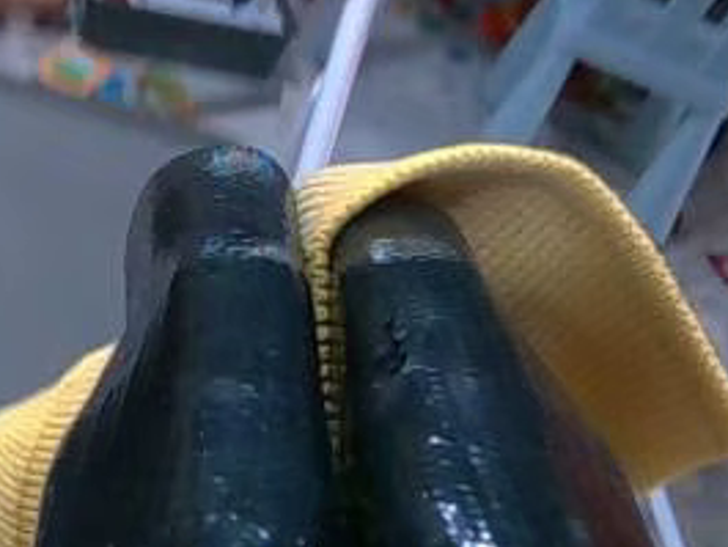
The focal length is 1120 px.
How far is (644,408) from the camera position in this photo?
0.326ft

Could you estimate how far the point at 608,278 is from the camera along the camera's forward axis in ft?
0.311

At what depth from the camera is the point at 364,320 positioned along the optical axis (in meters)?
0.073

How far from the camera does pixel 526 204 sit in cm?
9.2

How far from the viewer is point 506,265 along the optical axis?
3.68 inches

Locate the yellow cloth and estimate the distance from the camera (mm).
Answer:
(545, 287), 94 mm

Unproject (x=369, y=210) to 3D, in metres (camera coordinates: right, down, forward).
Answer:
(0.000, -0.005, 0.085)

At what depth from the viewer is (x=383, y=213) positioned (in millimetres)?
84

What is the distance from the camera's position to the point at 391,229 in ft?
0.268

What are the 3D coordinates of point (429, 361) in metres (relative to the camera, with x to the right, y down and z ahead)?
(0.004, 0.005, 0.068)

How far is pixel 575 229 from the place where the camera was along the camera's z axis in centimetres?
9.3
